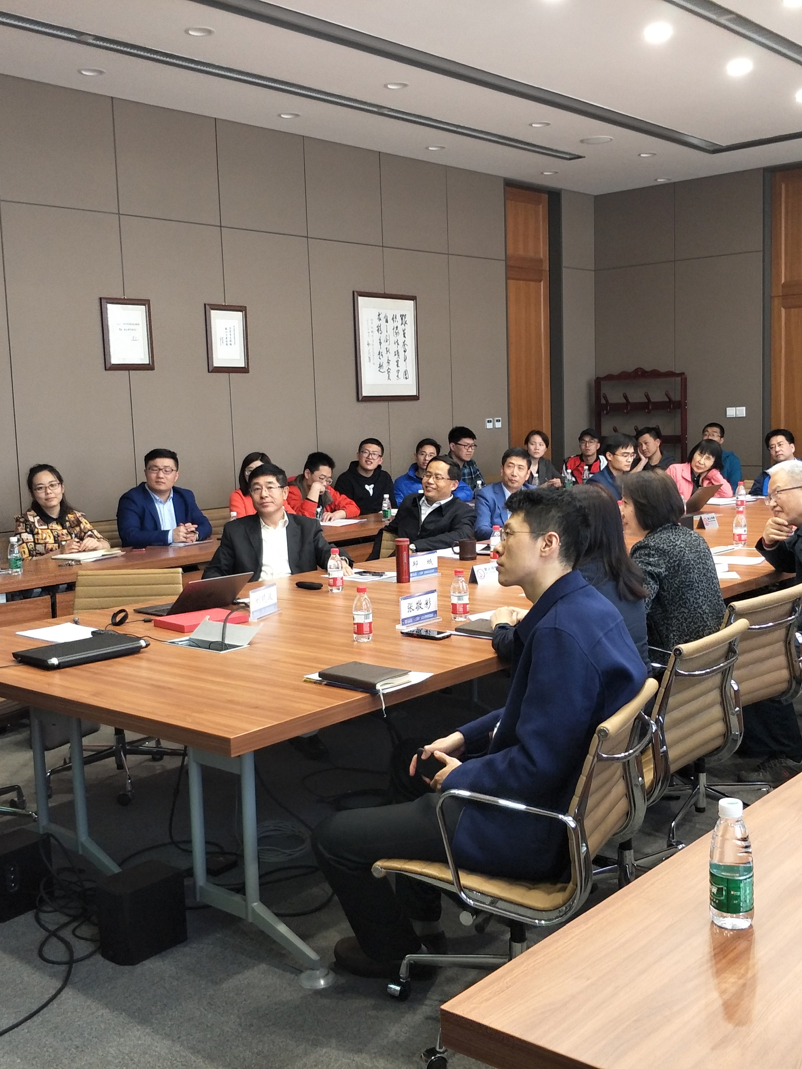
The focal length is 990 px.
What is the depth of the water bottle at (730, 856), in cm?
141.7
